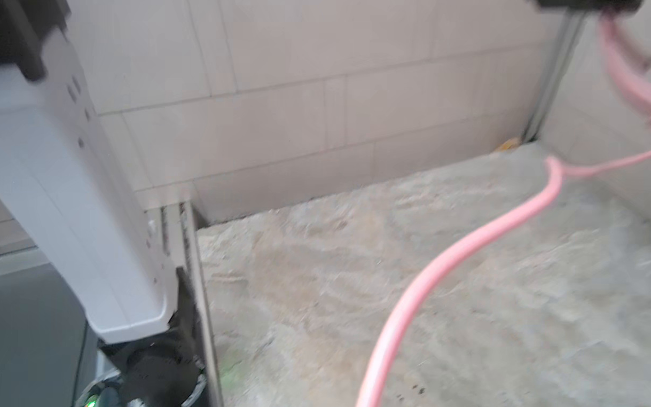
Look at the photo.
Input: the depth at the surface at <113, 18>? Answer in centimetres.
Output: Looks like 48.1 cm.
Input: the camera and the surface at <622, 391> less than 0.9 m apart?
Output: Yes
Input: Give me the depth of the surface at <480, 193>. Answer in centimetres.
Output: Maybe 63.8 cm.
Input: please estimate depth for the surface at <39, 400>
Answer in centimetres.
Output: 40.6 cm, roughly.
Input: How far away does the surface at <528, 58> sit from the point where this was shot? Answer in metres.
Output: Roughly 0.711 m.
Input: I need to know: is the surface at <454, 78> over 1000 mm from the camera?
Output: No
